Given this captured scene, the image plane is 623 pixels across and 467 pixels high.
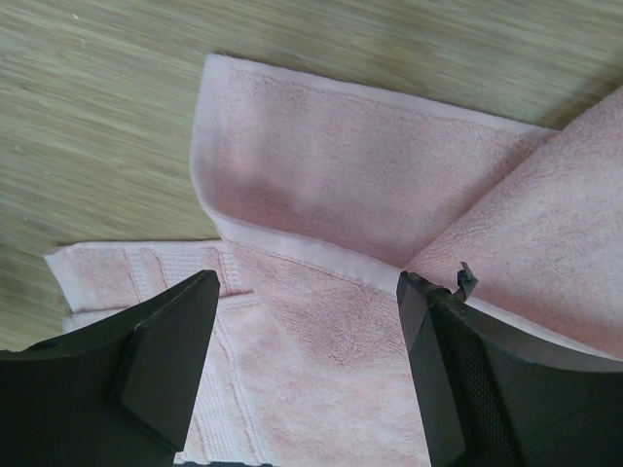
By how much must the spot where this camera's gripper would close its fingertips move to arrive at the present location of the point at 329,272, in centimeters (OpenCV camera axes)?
(1.1, 0.2, 4.6)

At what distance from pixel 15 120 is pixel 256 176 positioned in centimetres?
14.5

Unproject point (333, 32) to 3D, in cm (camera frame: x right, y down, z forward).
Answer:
(0.9, -8.9, 16.8)

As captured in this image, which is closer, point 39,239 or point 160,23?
point 160,23

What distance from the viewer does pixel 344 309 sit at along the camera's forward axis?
0.200 m

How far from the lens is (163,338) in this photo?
0.316ft

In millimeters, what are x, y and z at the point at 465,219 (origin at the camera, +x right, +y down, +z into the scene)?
(73, -7, 183)

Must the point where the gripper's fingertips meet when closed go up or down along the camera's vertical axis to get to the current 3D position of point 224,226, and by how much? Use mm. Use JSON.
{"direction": "up", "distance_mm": 21}

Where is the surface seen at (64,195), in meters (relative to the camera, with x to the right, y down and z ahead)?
(-0.153, -0.023, 0.233)

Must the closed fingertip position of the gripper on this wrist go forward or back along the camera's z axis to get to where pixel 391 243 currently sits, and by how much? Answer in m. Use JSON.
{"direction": "forward", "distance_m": 0.058}

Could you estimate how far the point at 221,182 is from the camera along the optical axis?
0.210m

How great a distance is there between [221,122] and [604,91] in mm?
173

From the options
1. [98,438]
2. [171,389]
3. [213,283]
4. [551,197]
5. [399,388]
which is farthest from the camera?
[399,388]

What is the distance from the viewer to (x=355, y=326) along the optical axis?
0.655 feet

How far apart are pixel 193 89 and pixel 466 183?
0.143 m

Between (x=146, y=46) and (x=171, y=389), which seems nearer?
(x=171, y=389)

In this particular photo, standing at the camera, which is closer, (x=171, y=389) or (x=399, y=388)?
(x=171, y=389)

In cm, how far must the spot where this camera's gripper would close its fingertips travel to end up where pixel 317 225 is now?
6.6

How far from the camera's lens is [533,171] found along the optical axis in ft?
0.556

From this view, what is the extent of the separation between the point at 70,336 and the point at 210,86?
0.468 ft

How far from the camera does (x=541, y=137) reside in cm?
17.1

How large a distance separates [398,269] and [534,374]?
5.26 inches

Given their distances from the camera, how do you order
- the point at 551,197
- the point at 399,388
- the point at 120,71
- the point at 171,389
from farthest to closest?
1. the point at 399,388
2. the point at 120,71
3. the point at 551,197
4. the point at 171,389

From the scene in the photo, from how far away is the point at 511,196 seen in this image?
175 millimetres

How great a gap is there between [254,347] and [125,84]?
0.178 m

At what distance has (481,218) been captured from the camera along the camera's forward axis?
0.589 ft

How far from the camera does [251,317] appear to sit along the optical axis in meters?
0.249
